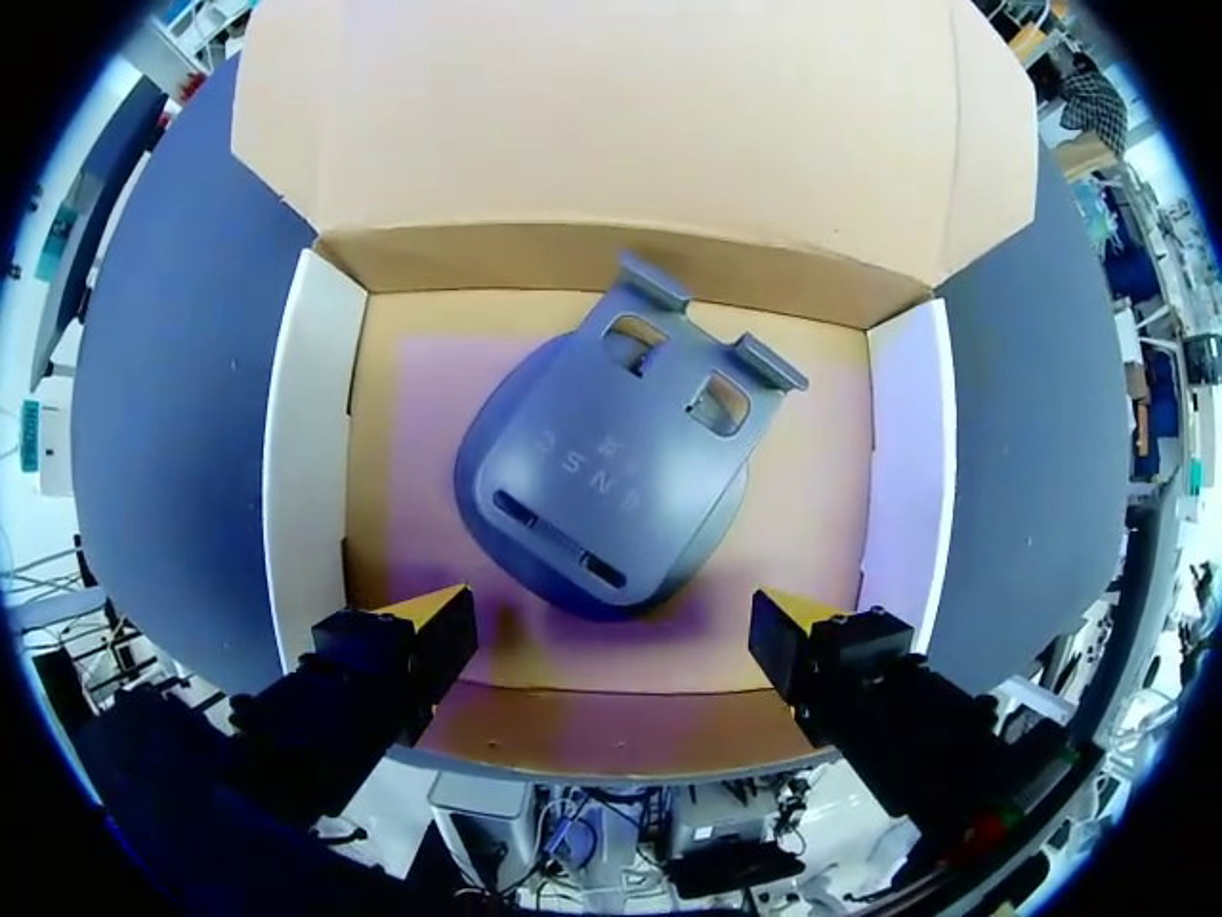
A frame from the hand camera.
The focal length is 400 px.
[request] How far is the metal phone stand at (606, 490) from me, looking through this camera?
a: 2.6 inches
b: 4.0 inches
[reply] b: 4.0 inches
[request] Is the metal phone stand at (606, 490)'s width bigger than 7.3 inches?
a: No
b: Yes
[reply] a: No
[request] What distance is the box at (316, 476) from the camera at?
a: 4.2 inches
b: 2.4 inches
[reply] a: 4.2 inches
